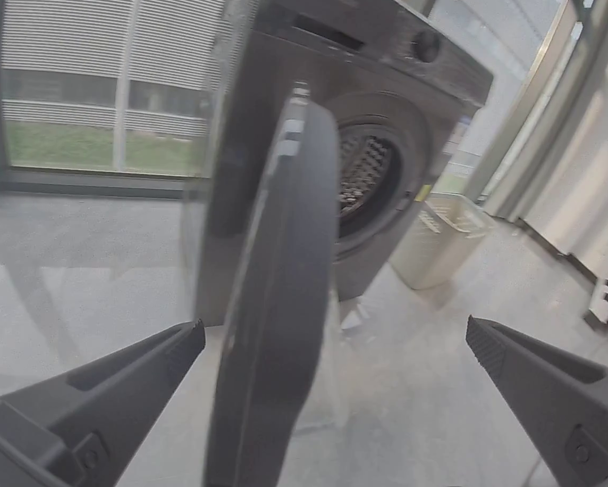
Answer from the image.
- What depth would a depth sensor at the camera report for pixel (413, 114)? Tell me briefly.
- The camera is 48 cm from pixel (413, 114).
- What depth would a depth sensor at the camera report for pixel (571, 83)? Tell me briefly.
- The camera is 132 cm from pixel (571, 83).
- What depth would a depth sensor at the camera report for pixel (96, 154)? Tell me briefly.
- The camera is 88 cm from pixel (96, 154).
- What depth would a depth sensor at the camera report for pixel (419, 286)? Tell me briefly.
- The camera is 112 cm from pixel (419, 286).
- What depth would a depth sensor at the camera report for pixel (433, 134)? Tell me briefly.
- The camera is 55 cm from pixel (433, 134).
- What depth would a depth sensor at the camera report for pixel (243, 104)? Tell me briefly.
- The camera is 35 cm from pixel (243, 104).
- How far does pixel (368, 0) lie from the point of view of this shot? Tell me briefly.
- Around 29 cm.
